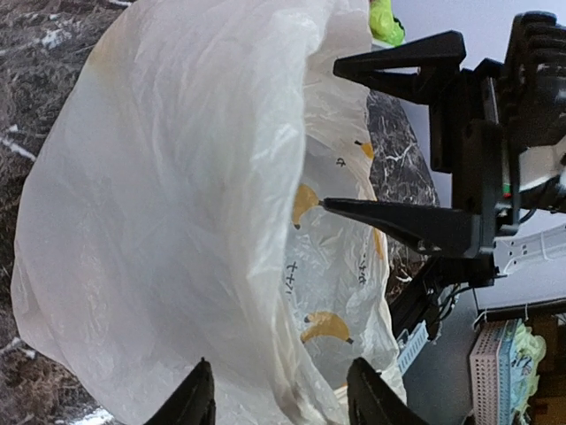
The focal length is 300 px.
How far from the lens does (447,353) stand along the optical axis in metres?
0.55

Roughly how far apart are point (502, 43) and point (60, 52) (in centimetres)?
83.1

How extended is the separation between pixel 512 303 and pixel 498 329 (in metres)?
0.08

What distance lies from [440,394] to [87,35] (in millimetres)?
845

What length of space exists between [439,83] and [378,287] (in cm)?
18.5

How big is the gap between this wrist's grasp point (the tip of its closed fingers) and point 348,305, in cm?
19.5

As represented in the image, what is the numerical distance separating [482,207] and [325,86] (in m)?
0.16

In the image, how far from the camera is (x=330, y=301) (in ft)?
0.91

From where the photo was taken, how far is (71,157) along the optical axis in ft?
0.63

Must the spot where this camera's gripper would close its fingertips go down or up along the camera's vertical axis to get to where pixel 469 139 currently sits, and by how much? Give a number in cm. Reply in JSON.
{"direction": "up", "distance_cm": 9.3}

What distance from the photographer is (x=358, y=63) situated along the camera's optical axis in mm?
155

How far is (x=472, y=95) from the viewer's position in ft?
0.46

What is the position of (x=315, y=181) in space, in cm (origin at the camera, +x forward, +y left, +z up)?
(29.0, -3.8, 3.1)

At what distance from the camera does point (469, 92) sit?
0.466 ft

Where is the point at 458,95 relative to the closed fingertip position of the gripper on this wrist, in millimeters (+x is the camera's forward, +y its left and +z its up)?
(61, -110, 127)

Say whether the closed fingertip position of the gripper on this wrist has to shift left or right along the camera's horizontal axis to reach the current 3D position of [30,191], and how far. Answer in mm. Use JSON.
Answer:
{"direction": "left", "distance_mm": 190}

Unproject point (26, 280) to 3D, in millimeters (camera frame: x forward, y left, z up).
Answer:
(161, 176, -47)

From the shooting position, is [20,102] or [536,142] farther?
[20,102]

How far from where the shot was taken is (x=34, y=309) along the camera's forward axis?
0.526 feet

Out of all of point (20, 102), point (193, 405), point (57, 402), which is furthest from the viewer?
point (20, 102)

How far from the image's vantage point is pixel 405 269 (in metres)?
0.49

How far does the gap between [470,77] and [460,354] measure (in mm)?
706

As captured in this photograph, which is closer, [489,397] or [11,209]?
[11,209]

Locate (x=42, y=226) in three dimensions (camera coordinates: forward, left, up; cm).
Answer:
(17.6, 17.0, -0.9)

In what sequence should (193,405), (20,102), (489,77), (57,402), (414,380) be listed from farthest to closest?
(414,380) → (20,102) → (57,402) → (489,77) → (193,405)

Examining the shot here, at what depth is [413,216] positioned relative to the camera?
132mm

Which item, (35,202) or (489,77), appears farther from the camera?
(35,202)
